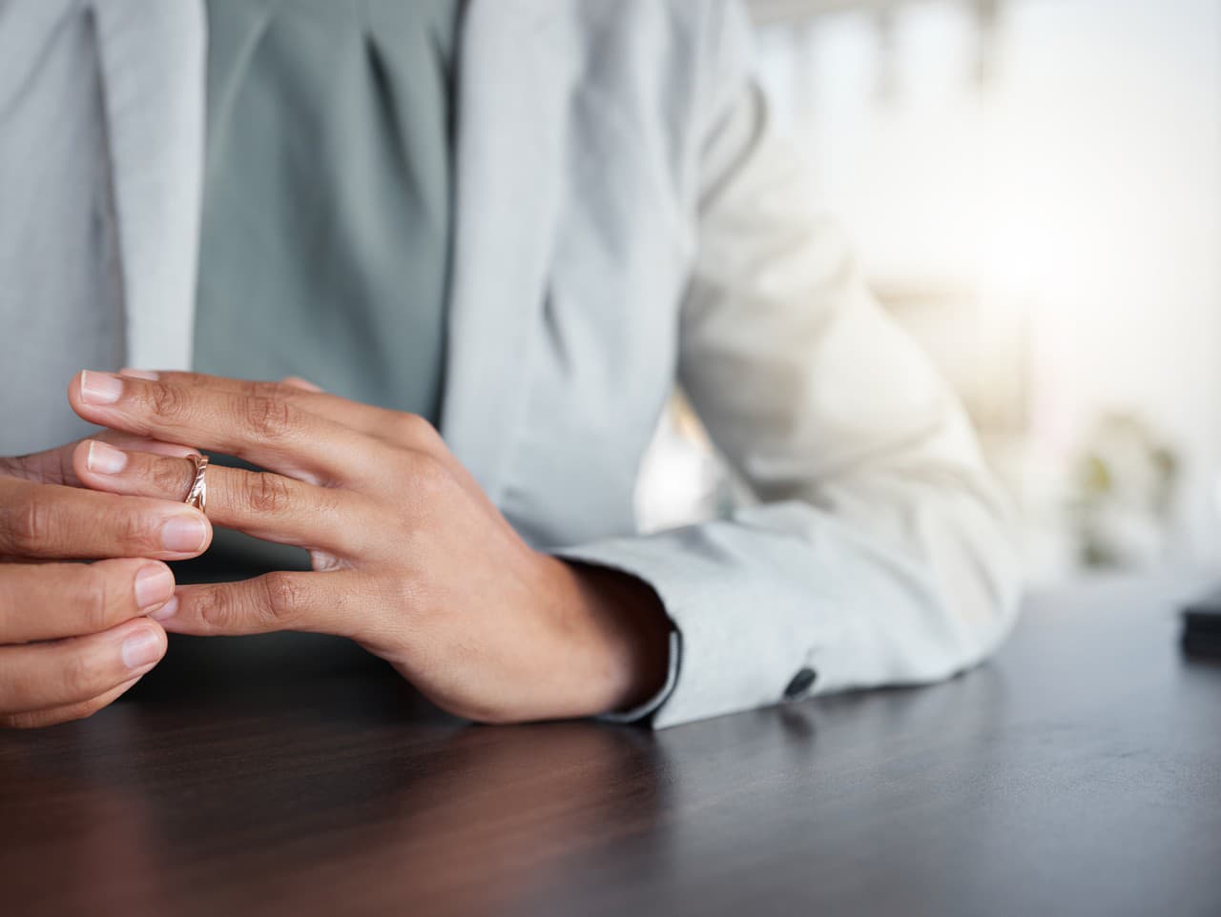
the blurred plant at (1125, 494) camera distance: 2694 mm
